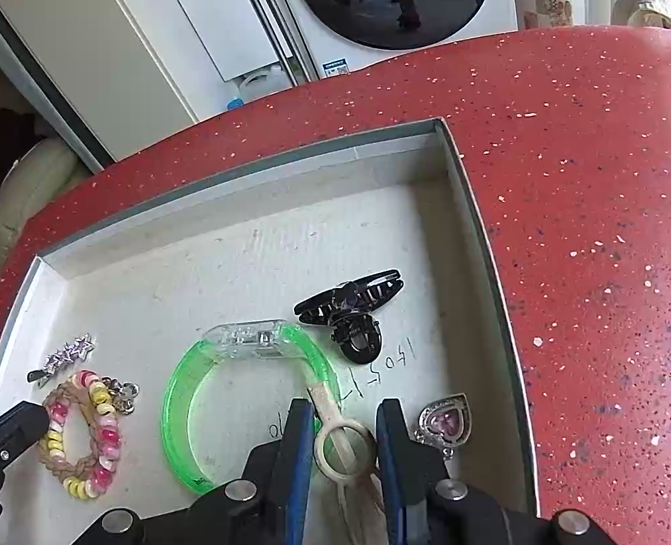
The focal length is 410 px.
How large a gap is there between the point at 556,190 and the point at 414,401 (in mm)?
124

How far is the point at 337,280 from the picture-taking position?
180 millimetres

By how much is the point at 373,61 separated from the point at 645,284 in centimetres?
108.8

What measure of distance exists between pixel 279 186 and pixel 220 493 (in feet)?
0.54

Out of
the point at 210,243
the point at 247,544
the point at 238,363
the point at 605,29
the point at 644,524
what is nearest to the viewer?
the point at 247,544

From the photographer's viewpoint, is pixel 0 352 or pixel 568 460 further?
pixel 0 352

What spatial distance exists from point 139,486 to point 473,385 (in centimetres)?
14.8

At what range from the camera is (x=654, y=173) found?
6.37 inches

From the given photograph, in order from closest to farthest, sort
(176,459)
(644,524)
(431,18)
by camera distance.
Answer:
(644,524) → (176,459) → (431,18)

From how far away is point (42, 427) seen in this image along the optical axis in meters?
0.16

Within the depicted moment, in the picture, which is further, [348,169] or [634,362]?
[348,169]

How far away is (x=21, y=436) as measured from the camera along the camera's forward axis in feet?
0.48

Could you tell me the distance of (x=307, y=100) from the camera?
11.87 inches

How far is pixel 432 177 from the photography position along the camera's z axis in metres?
0.20

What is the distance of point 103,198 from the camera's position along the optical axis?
13.23 inches

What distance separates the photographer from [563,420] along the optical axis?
118mm

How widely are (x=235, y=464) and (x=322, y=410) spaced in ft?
0.16

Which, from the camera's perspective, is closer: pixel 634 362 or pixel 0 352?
pixel 634 362

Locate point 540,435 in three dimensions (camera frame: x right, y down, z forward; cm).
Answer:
(7.0, 5.4, 11.8)

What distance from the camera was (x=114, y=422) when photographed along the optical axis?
164 millimetres

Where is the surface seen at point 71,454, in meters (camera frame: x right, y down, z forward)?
(-0.145, 0.095, 0.171)

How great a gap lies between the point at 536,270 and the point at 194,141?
0.29 meters

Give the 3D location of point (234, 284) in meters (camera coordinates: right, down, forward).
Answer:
(-0.050, 0.006, 0.200)
